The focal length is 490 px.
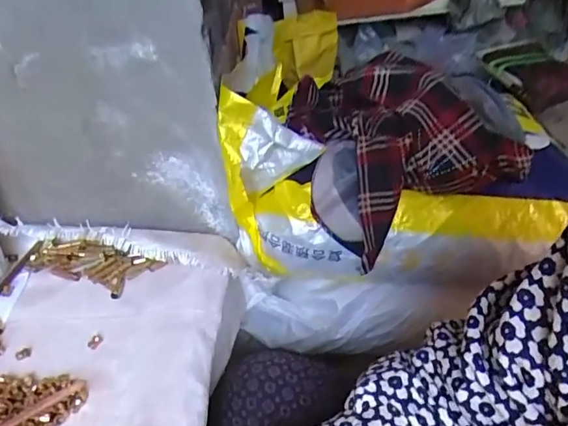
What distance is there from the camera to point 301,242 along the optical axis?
1.868 feet

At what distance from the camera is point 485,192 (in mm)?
555

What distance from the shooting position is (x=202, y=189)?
0.576 meters

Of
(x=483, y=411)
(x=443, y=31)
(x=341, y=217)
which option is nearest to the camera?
(x=483, y=411)

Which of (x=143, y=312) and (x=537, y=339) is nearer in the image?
(x=537, y=339)

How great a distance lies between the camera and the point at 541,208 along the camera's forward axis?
0.558 meters

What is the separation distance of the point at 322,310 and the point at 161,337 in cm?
24.1

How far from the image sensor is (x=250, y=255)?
0.626m

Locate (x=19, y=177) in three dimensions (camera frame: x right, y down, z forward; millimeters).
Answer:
(-286, -38, 524)

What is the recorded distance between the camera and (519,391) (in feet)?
0.912

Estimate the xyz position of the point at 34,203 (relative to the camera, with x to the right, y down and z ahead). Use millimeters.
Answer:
(-282, -11, 547)

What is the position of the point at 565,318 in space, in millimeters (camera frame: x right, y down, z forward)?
(147, 55, 254)

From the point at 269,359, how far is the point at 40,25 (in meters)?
0.352

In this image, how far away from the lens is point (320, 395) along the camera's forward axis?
43.2 centimetres

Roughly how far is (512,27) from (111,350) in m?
2.266

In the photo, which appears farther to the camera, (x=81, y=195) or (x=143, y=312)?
(x=81, y=195)

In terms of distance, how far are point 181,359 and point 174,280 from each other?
0.351 feet

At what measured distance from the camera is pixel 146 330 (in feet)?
1.571

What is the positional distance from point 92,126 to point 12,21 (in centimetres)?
12.6

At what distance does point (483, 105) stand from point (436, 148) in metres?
0.068

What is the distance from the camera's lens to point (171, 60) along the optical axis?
1.519 ft

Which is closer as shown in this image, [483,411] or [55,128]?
[483,411]

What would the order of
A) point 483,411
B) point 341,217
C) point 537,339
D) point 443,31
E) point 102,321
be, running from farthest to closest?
point 443,31 → point 341,217 → point 102,321 → point 483,411 → point 537,339
